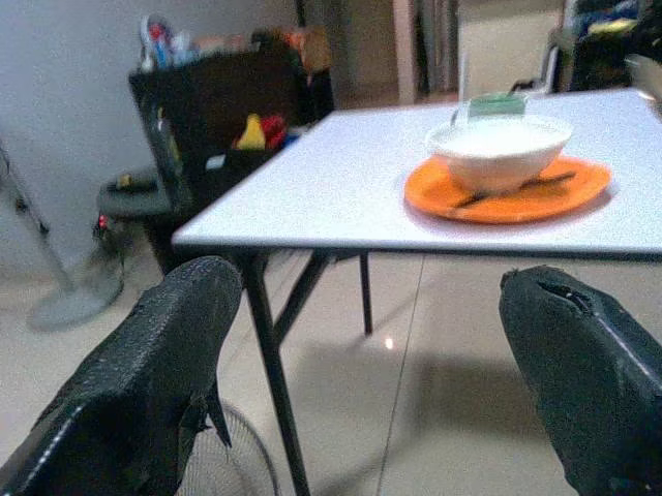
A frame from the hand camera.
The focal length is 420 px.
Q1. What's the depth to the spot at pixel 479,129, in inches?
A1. 20.3 inches

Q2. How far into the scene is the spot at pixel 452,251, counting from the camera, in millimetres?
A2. 415 millimetres

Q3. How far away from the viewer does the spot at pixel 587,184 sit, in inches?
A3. 17.6 inches

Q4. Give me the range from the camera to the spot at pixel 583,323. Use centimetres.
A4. 7.1 centimetres

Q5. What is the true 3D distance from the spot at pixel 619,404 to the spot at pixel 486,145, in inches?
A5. 19.4 inches

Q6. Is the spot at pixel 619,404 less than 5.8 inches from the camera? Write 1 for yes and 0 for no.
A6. 1

